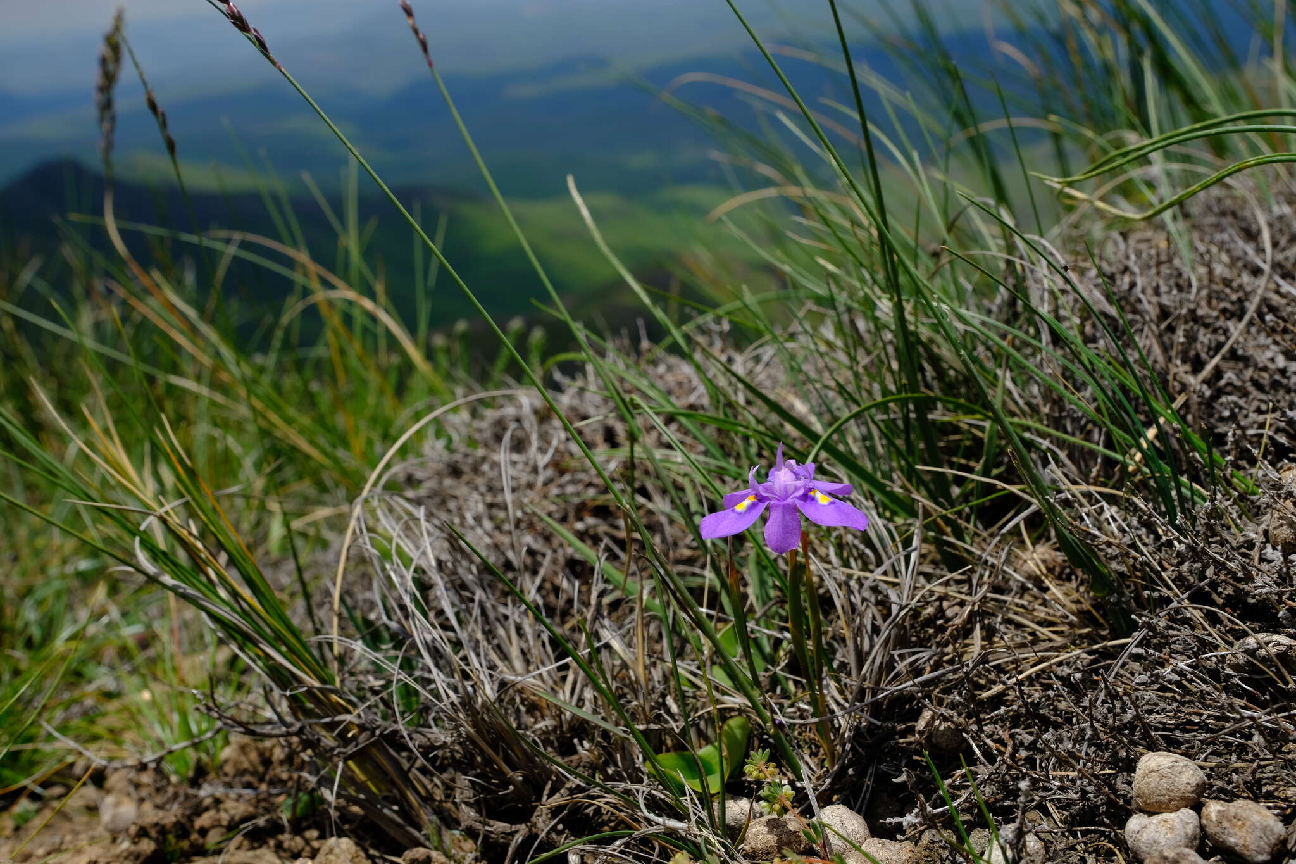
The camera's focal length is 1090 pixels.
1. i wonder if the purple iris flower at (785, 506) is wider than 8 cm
No.
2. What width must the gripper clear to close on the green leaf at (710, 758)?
1.1 cm.
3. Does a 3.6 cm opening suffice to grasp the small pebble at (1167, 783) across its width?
Yes.
